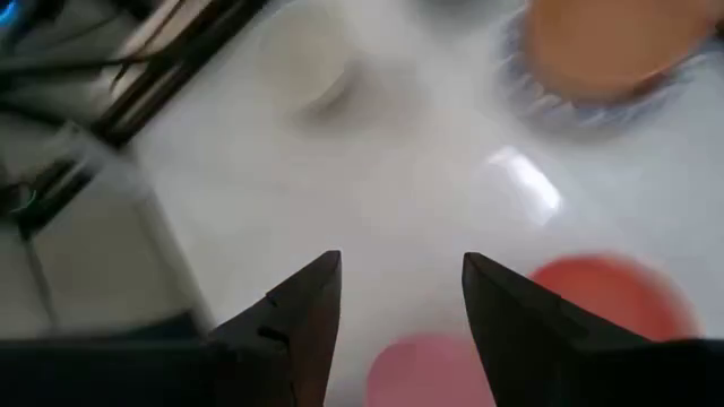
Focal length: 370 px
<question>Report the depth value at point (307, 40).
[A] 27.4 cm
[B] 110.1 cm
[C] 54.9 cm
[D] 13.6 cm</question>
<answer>C</answer>
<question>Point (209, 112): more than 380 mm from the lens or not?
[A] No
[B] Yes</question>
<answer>B</answer>
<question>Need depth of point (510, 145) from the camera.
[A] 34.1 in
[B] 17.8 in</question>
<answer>B</answer>
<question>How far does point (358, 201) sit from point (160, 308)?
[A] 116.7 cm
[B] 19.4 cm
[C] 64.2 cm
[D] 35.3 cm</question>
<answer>D</answer>
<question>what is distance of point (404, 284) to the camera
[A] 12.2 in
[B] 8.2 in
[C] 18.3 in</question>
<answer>C</answer>
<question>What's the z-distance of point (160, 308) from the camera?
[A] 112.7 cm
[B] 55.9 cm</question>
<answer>B</answer>
